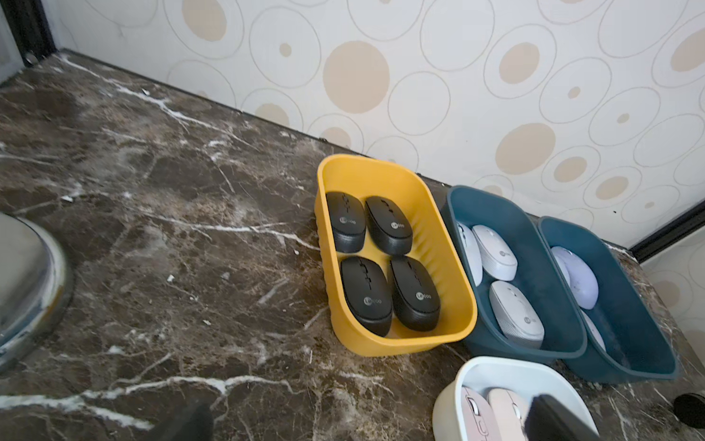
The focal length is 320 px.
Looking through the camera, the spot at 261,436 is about 10 in away.
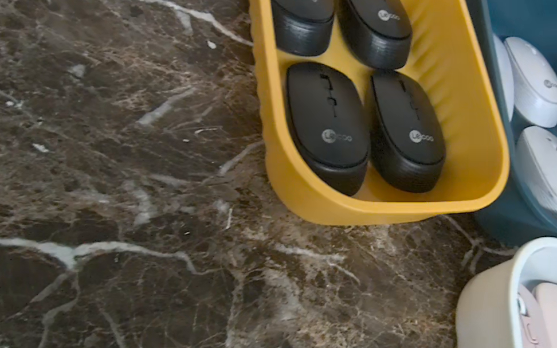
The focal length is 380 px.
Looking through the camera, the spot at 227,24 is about 12 in away.
